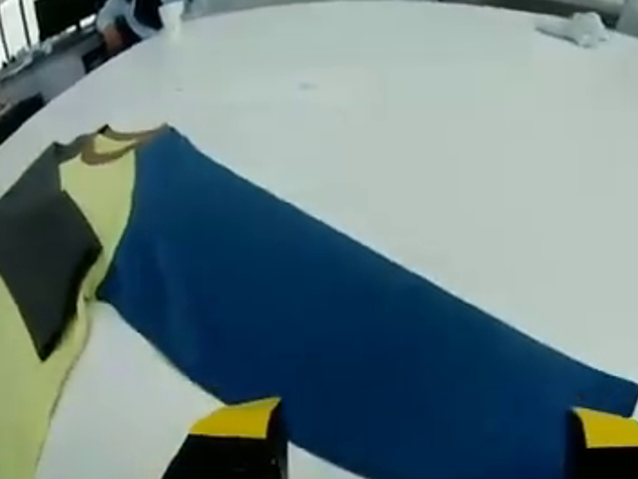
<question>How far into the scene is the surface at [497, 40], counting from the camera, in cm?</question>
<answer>That's 50.4 centimetres.</answer>
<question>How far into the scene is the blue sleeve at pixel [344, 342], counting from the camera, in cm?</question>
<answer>That's 17.9 centimetres.</answer>
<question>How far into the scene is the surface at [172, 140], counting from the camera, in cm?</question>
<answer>That's 35.9 centimetres.</answer>
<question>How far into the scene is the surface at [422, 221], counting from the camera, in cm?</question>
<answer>That's 23.1 centimetres.</answer>
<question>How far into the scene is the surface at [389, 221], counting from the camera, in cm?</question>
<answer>That's 23.6 centimetres.</answer>
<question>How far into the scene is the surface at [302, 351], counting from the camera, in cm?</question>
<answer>That's 17.9 centimetres.</answer>
